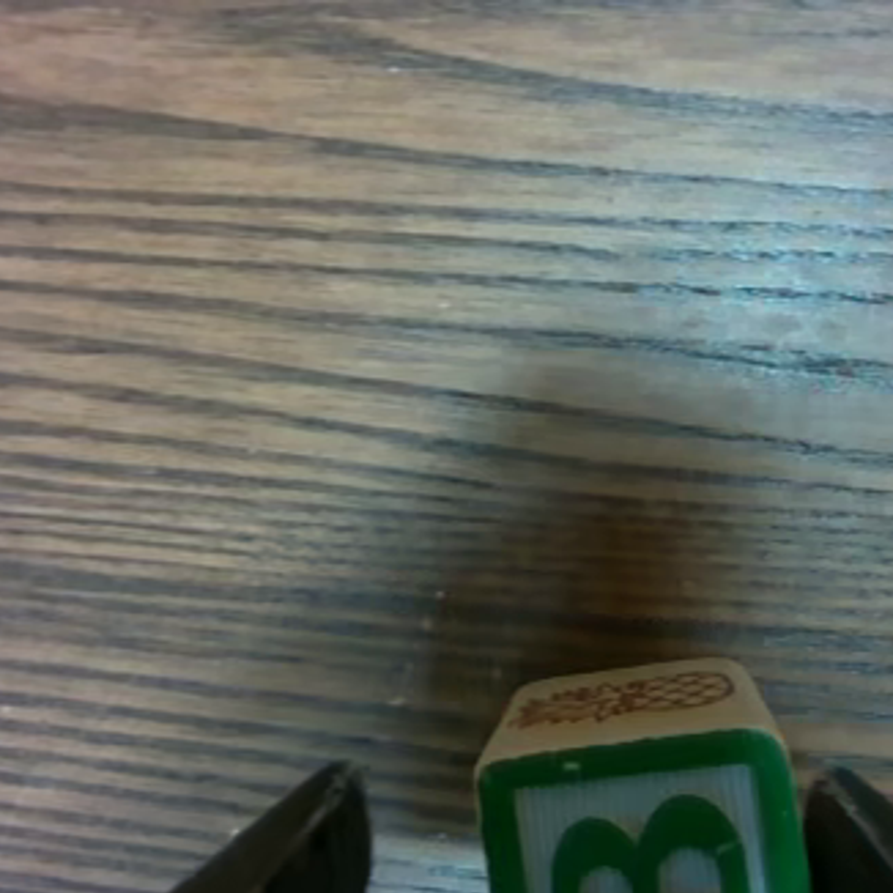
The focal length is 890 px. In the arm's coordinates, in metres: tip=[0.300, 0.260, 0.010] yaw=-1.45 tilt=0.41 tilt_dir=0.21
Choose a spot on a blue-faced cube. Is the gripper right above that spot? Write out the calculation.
Blue-faced cube: at (647, 861)
Where the gripper would land: (579, 815)
Gap right in the image ~ 0.006 m
Gap up in the image ~ 0.002 m
Image right, in the arm's axes = (cos(yaw), sin(yaw)) = (cos(-1.45), sin(-1.45)) = (0.121, -0.993)
Image up, in the arm's axes = (-sin(yaw), cos(yaw)) = (0.993, 0.121)
Move = gap right * image right + gap up * image up = 0.006 * (0.121, -0.993) + 0.002 * (0.993, 0.121) = (0.003, -0.006) m
Goal = tip + move = (0.300, 0.260) + (0.003, -0.006) = (0.303, 0.254) m
Distance to move = sqrt(0.003**2 + (-0.006)**2) = 0.007 m
Lined up (within 0.02 m)? 0.007 < 0.02, so yes
